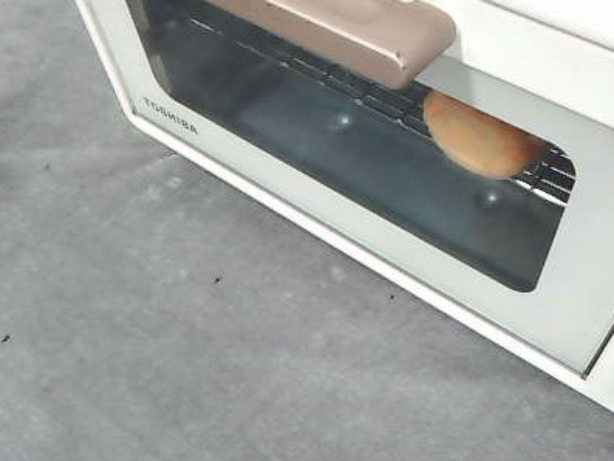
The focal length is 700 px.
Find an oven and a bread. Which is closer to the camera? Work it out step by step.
Oven: pixel (294, 76), depth ≈ 43.4 cm
Bread: pixel (491, 147), depth ≈ 27.7 cm
Depths: 27.7 < 43.4
Answer: bread
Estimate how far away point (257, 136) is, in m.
0.374
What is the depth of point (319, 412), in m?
0.353
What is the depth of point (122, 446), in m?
0.355
